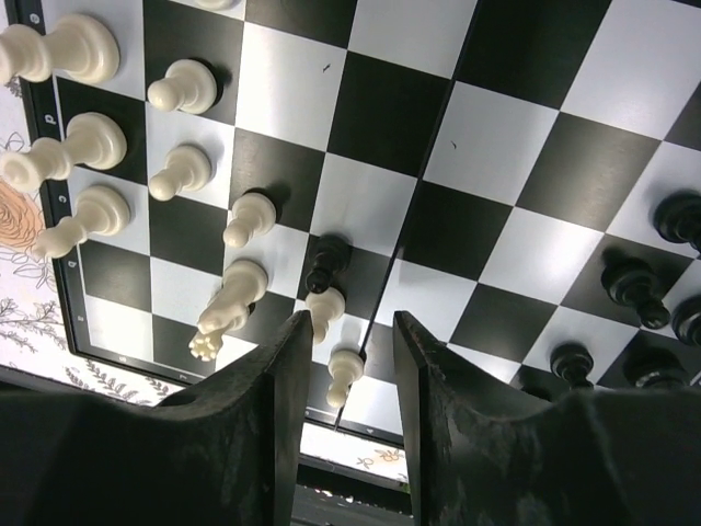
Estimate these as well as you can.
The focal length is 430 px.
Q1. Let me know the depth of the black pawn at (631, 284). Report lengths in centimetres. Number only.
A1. 14.2

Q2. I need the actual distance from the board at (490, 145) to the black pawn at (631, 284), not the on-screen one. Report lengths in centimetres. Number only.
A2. 6.7

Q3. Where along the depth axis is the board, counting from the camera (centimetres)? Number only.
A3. 13.3

